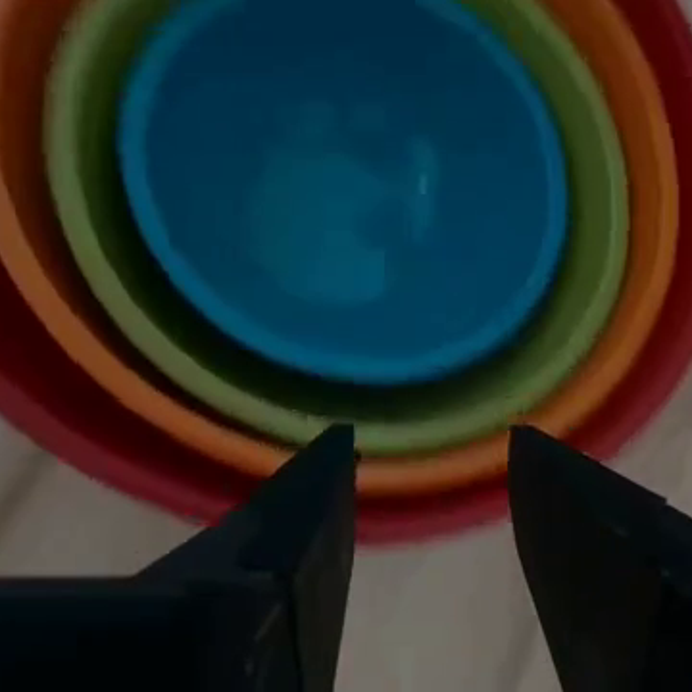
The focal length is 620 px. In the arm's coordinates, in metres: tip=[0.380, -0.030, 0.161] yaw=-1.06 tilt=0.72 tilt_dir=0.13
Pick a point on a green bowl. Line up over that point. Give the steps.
Green bowl: at (416, 420)
Going straight down, the gripper lands at: (293, 512)
Offset right in the picture ~ 0.021 m
Offset up in the picture ~ 0.023 m
Picture right, in the arm's axes = (cos(yaw), sin(yaw)) = (cos(-1.06), sin(-1.06)) = (0.489, -0.872)
Picture up, in the arm's axes = (-sin(yaw), cos(yaw)) = (0.872, 0.489)
Move = offset right * picture right + offset up * picture up = 0.021 * (0.489, -0.872) + 0.023 * (0.872, 0.489) = (0.030, -0.007) m
Target = tip + move = (0.380, -0.030) + (0.030, -0.007) = (0.410, -0.037) m
Length of the move = sqrt(0.030**2 + (-0.007)**2) = 0.031 m
Already lined up (within 0.02 m)? 0.031 >= 0.02, so no
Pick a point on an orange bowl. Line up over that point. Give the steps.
Orange bowl: at (14, 27)
Going straight down, the gripper lands at: (293, 512)
Offset right in the picture ~ -0.102 m
Offset up in the picture ~ 0.123 m
Picture right, in the arm's axes = (cos(yaw), sin(yaw)) = (cos(-1.06), sin(-1.06)) = (0.489, -0.872)
Picture up, in the arm's axes = (-sin(yaw), cos(yaw)) = (0.872, 0.489)
Move = offset right * picture right + offset up * picture up = -0.102 * (0.489, -0.872) + 0.123 * (0.872, 0.489) = (0.057, 0.149) m
Target = tip + move = (0.380, -0.030) + (0.057, 0.149) = (0.437, 0.119) m
Length of the move = sqrt(0.057**2 + 0.149**2) = 0.160 m
Already lined up (within 0.02 m)? 0.160 >= 0.02, so no
